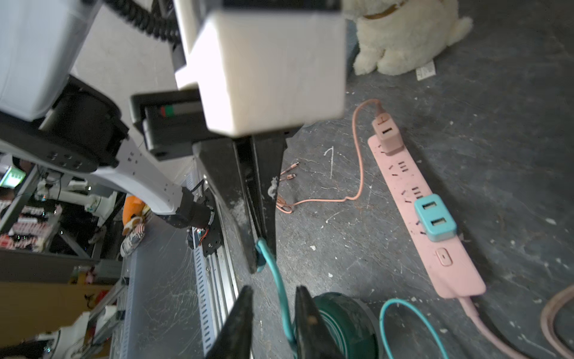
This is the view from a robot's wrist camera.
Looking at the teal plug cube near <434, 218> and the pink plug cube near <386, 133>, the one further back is the pink plug cube.
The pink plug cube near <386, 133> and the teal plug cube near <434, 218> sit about 123 millimetres from each other.
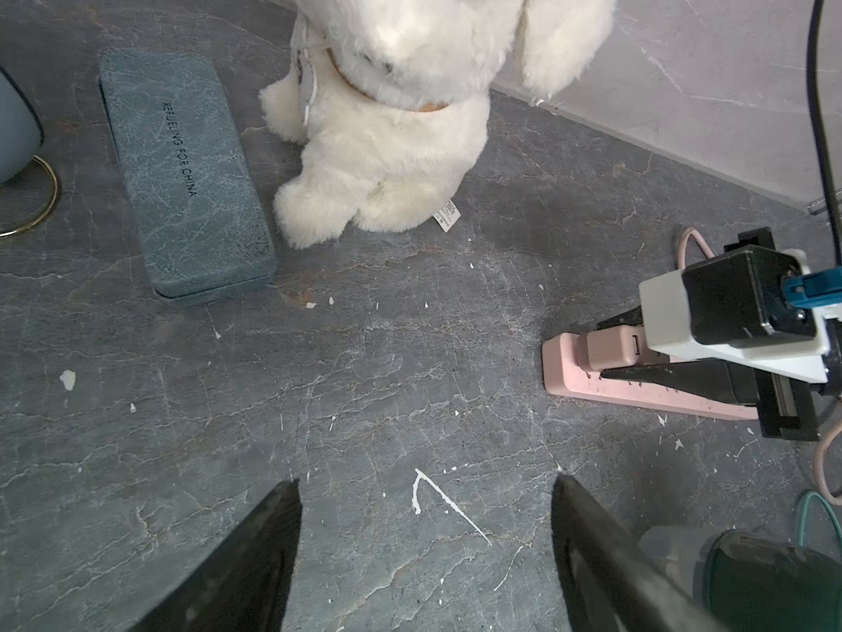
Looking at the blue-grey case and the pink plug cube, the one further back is the pink plug cube.
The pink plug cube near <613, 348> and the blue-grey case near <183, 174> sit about 300 millimetres from each other.
